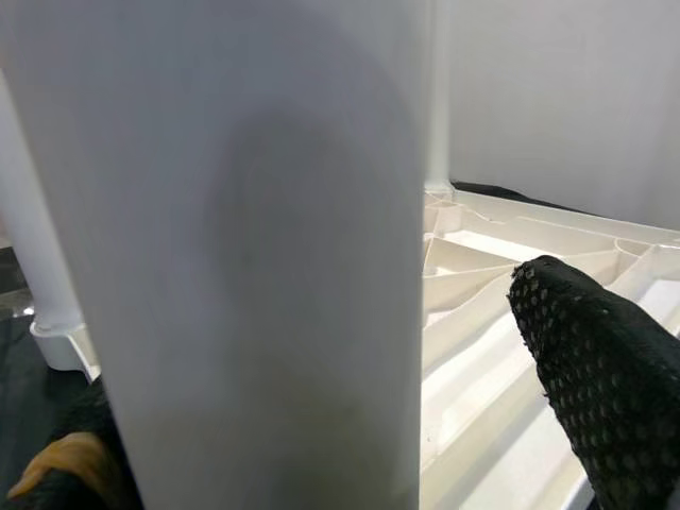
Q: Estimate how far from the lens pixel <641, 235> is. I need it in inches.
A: 16.9 inches.
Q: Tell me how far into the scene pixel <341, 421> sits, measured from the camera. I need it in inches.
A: 2.4 inches.
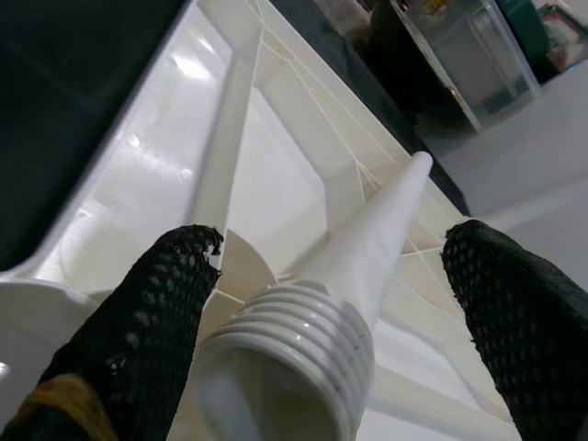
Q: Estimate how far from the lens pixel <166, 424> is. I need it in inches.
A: 2.6 inches.
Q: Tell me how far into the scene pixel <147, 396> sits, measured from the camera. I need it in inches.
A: 2.5 inches.
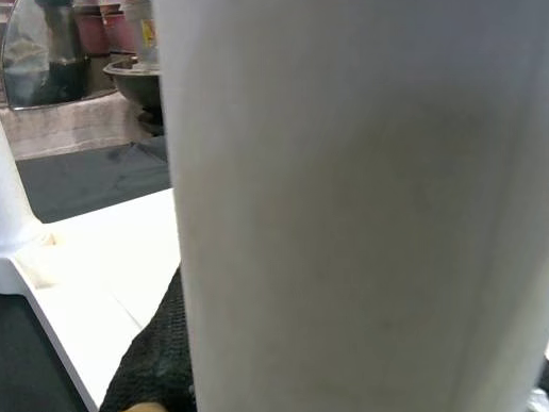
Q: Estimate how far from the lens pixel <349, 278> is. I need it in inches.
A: 2.0 inches.
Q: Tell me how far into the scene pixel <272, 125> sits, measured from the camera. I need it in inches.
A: 1.8 inches.
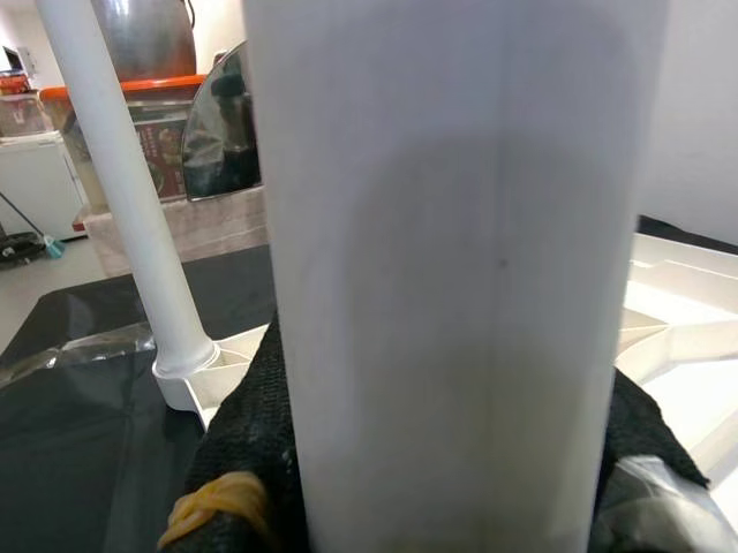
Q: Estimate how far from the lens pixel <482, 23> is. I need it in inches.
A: 1.8 inches.
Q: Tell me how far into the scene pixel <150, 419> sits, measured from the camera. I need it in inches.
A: 13.7 inches.
